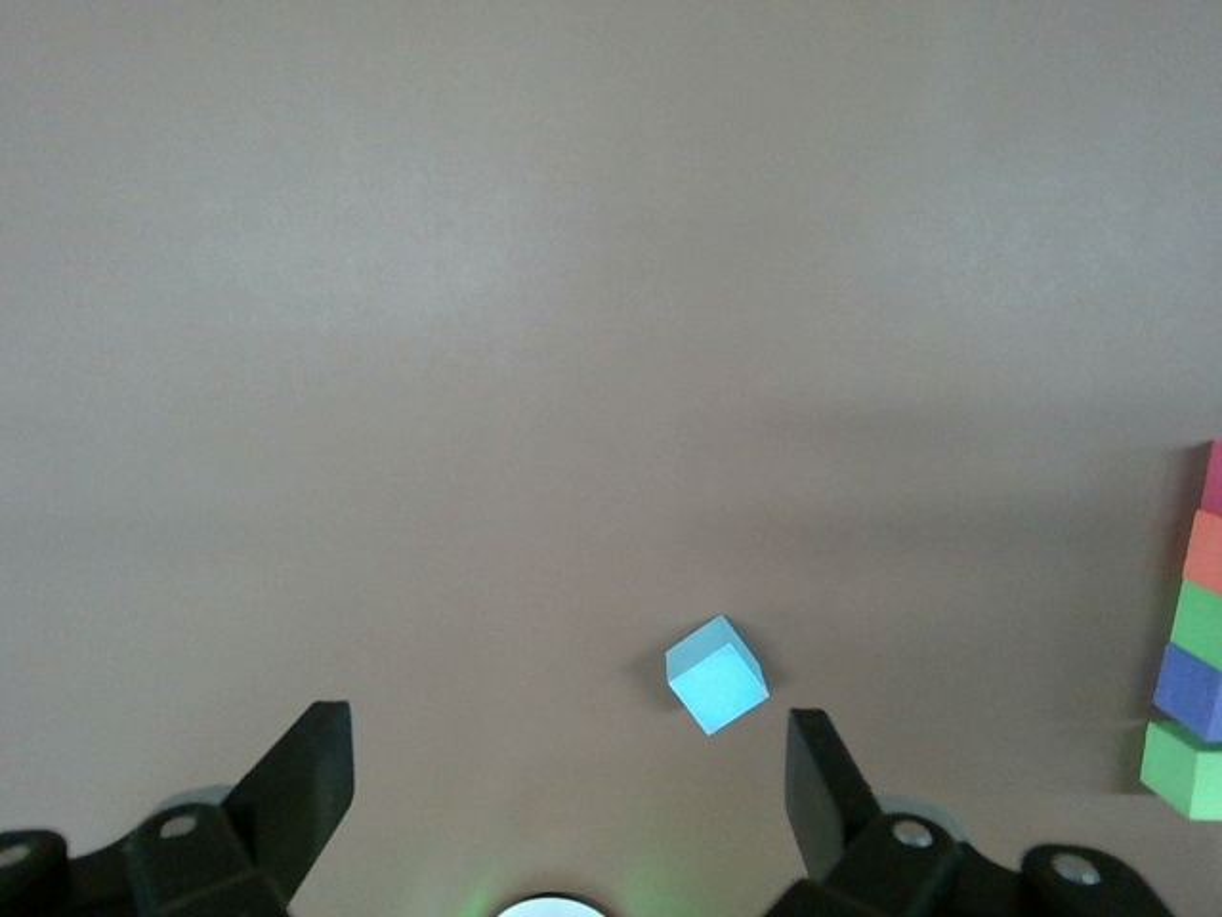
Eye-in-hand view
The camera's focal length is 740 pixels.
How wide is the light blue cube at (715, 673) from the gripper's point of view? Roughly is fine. 7 cm.
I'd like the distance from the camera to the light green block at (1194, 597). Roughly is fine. 62 cm.
